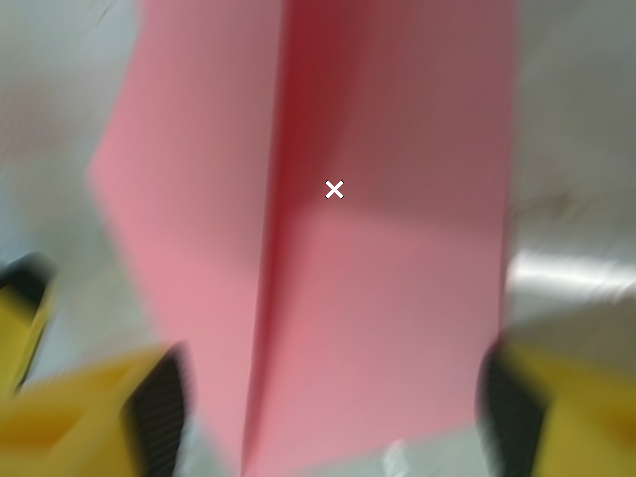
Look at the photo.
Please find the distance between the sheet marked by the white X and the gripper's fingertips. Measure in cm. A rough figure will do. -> 3
